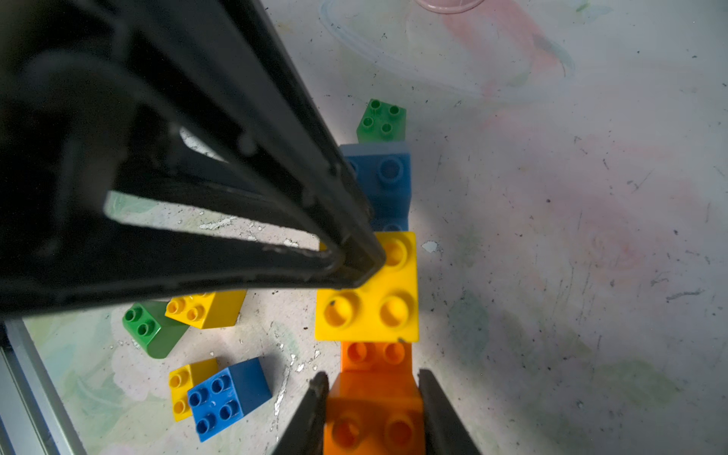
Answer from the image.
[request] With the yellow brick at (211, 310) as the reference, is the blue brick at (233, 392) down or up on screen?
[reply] Down
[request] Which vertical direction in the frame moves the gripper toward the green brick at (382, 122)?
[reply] Up
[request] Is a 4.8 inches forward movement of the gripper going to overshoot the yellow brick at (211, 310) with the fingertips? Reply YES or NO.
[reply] YES
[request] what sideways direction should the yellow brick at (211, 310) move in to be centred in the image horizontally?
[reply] Right
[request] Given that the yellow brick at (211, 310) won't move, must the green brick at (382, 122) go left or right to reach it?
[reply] Left
